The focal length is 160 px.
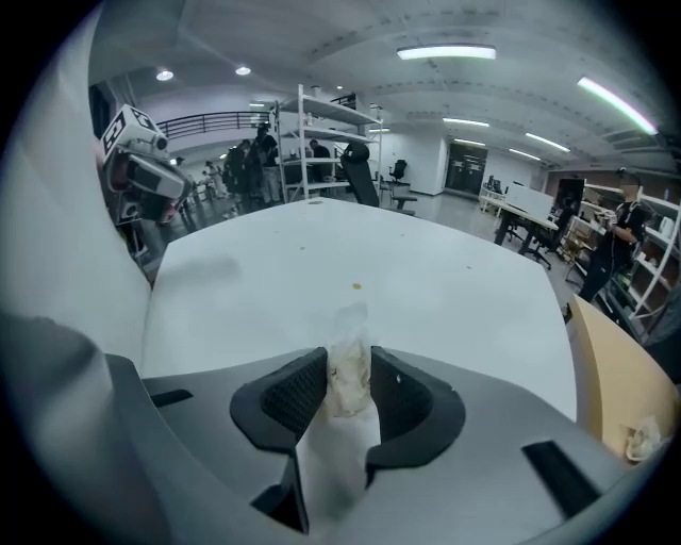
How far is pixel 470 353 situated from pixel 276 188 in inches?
126.56

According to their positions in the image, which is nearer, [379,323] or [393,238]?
[379,323]

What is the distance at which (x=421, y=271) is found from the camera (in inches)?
8.49

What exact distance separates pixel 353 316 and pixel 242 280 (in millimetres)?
164

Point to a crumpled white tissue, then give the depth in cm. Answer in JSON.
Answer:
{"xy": [349, 361], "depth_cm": 9.5}

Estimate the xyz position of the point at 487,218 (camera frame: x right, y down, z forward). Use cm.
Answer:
(388.6, -148.0, 351.1)

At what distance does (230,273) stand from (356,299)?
0.20 metres

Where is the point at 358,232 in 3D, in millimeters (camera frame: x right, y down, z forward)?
(22, -82, 330)

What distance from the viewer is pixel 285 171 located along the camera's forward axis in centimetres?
233.1

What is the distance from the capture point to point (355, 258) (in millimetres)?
247

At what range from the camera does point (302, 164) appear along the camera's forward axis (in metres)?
1.83

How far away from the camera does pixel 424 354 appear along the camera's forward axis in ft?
0.39

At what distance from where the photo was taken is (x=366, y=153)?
1164mm

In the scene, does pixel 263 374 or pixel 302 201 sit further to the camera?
pixel 302 201

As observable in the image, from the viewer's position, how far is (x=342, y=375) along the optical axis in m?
0.10

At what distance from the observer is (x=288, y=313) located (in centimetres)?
15.9

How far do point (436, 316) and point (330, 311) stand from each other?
11.1 centimetres

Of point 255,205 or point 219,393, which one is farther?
point 255,205
